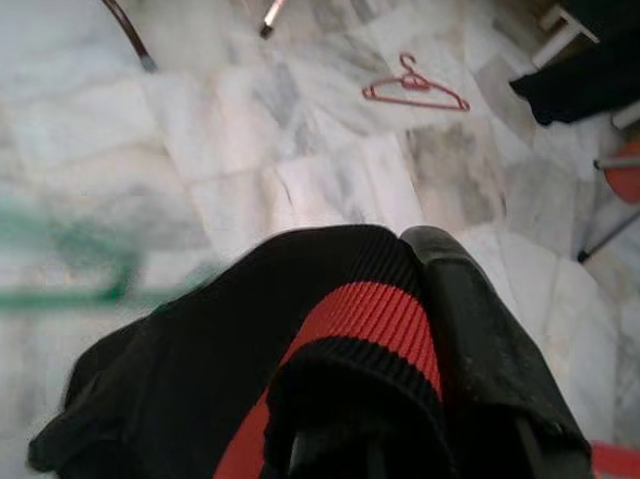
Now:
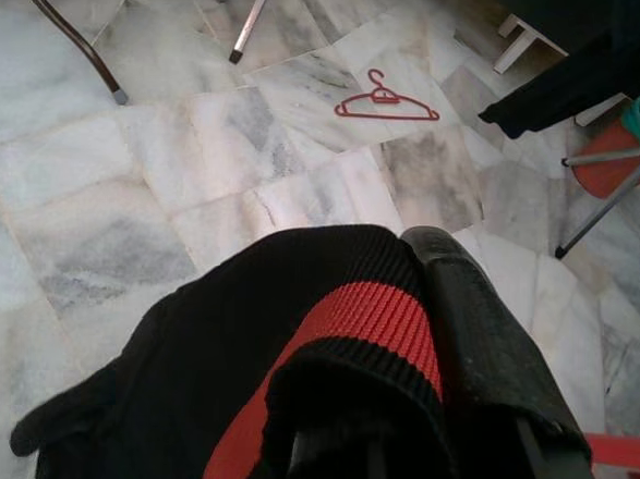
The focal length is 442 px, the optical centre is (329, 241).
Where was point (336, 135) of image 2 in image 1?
[361, 118]
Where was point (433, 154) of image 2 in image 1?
[459, 144]
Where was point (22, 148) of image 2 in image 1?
[47, 107]
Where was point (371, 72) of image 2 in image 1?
[402, 56]
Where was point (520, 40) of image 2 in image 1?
[562, 34]
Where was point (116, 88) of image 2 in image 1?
[143, 54]
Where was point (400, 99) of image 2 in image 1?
[431, 86]
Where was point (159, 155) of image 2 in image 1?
[182, 124]
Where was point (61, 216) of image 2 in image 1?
[81, 177]
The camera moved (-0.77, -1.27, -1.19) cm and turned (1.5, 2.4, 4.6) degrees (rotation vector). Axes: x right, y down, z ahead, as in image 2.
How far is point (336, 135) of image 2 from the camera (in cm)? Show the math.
Same point in image 1: (361, 118)
Lens distortion: small
Corrected for the turn = (361, 118) rotated by (-1.5, -2.4, -4.6) degrees = (333, 129)
Shift in y = 129 - 135 = -6 px, too small to triangulate
Depth ≈ 113.7 cm
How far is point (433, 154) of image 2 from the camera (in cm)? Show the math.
Same point in image 1: (459, 144)
Lens distortion: small
Corrected for the turn = (459, 144) rotated by (-1.5, -2.4, -4.6) degrees = (431, 148)
Shift in y = 148 - 154 = -6 px, too small to triangulate
Depth ≈ 126.0 cm
